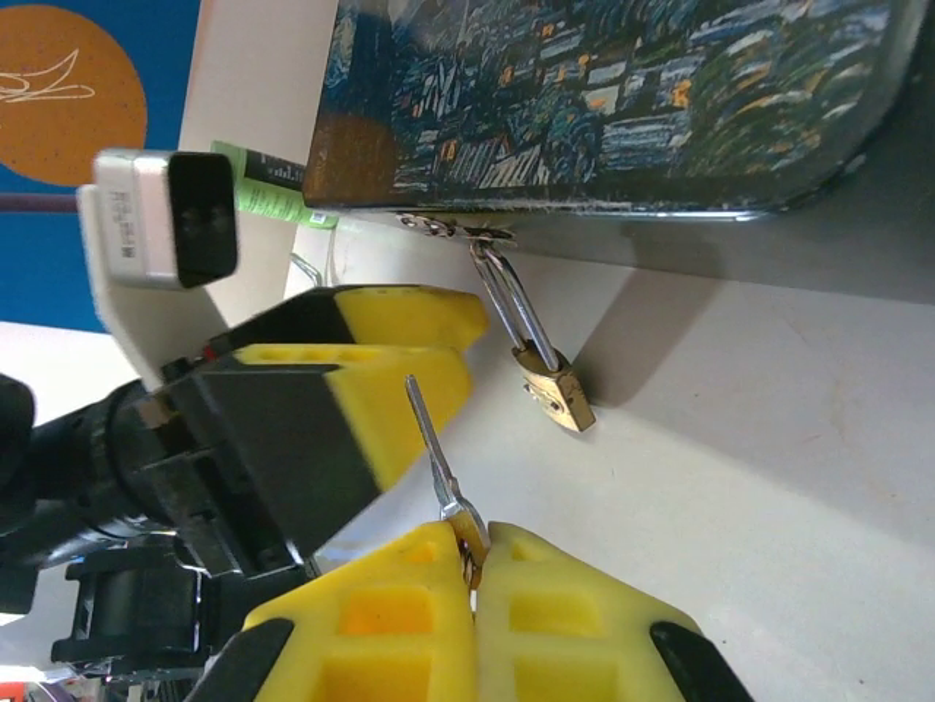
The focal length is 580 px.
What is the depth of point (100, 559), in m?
0.363
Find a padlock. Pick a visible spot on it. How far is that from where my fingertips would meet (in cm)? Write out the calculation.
Where the fingertips would meet: at (472, 556), depth ≈ 9.4 cm
Padlock: at (552, 383), depth ≈ 18.9 cm
Ahead = object depth − fingertip depth = 18.9 − 9.4 = 9.5 cm
Right of the fingertips ≈ 2.8 cm
Down from the fingertips ≈ -2.3 cm
Straight-line distance = √(ahead² + right² + down²) = √(9.5² + 2.8² + (-2.3)²) = 10.2 cm
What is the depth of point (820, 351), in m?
0.140
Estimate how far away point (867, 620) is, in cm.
12.4
